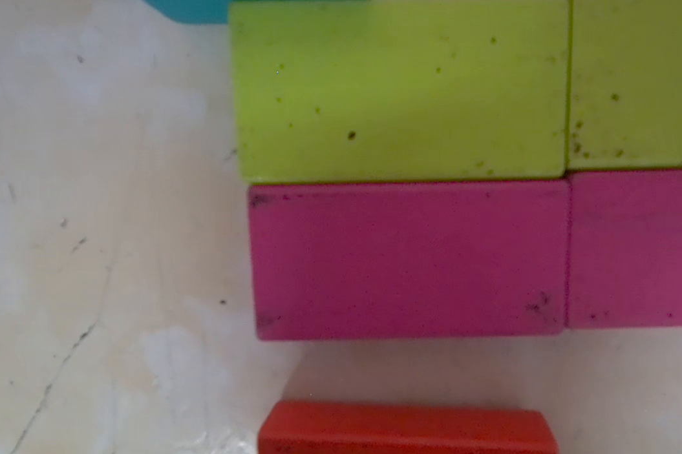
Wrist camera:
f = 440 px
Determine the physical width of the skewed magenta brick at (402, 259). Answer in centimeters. roughly 2.7 centimeters
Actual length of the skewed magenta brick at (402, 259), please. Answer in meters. roughly 0.060 meters
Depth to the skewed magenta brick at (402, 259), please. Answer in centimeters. roughly 8.3 centimeters
